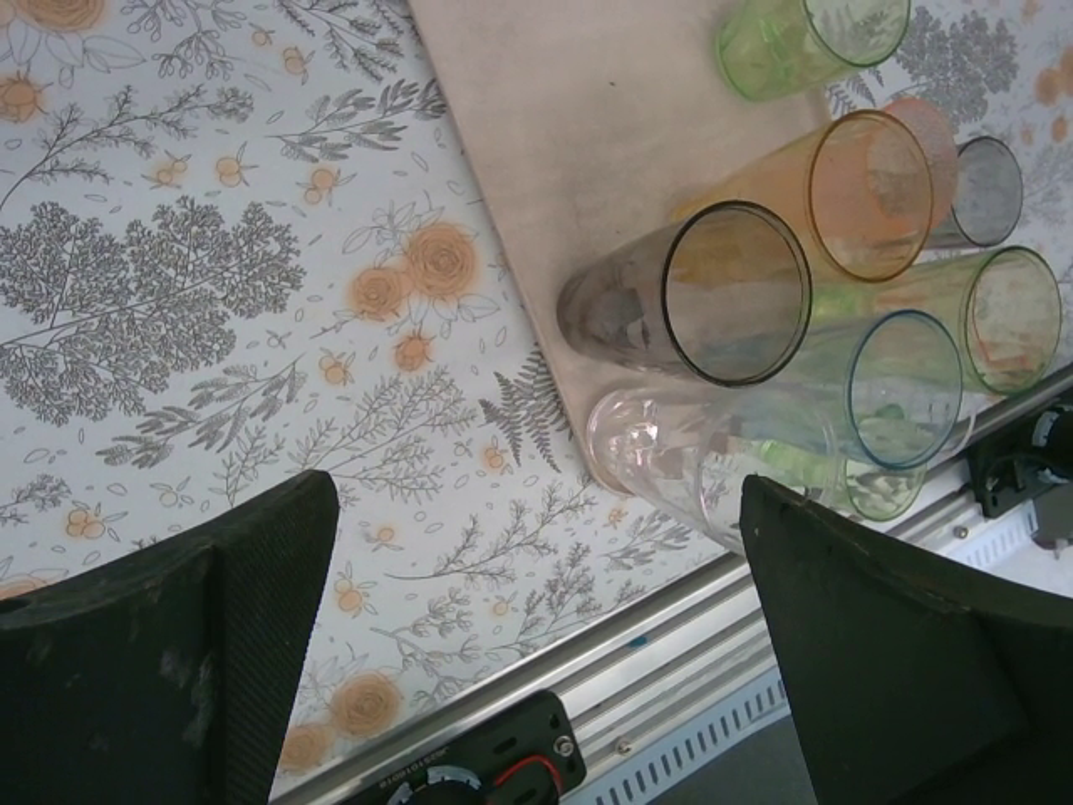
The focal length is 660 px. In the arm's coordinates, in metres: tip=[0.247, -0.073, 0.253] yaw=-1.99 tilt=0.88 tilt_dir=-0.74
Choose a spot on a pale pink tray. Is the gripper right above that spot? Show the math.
Pale pink tray: pixel (570, 151)
Going straight down, the gripper lands at: (386, 418)
Gap right in the picture ≈ 0.113 m
Gap up in the picture ≈ 0.164 m
Picture right, in the arm's axes = (cos(yaw), sin(yaw)) = (cos(-1.99), sin(-1.99)) = (-0.407, -0.913)
Picture up, in the arm's axes = (-sin(yaw), cos(yaw)) = (0.913, -0.407)
Move = gap right · picture right + gap up · picture up = 0.113 · (-0.407, -0.913) + 0.164 · (0.913, -0.407) = (0.104, -0.170) m
New position = tip + move = (0.247, -0.073) + (0.104, -0.170) = (0.351, -0.243) m
Distance to move = √(0.104² + (-0.170)²) = 0.199 m
Lined up (within 0.02 m)? 0.199 ≥ 0.02, so no
